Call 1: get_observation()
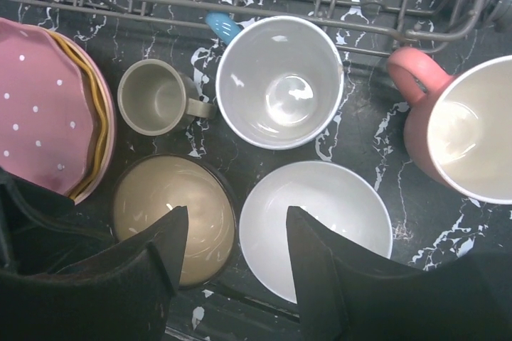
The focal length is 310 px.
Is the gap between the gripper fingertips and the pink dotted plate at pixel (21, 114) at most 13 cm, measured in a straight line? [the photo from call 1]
Nope.

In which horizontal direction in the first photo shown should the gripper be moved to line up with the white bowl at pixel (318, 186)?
Right.

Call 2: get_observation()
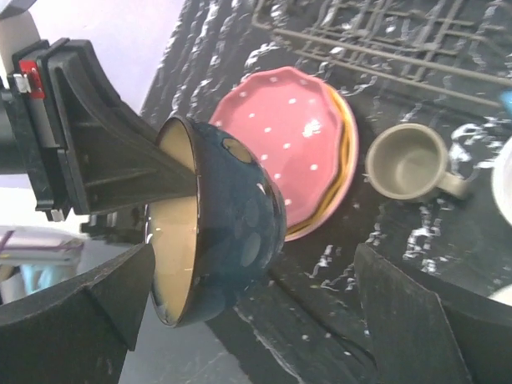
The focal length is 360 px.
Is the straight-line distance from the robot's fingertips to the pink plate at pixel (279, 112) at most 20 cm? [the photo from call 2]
Nope.

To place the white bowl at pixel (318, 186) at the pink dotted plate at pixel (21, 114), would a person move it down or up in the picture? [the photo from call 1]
Up.

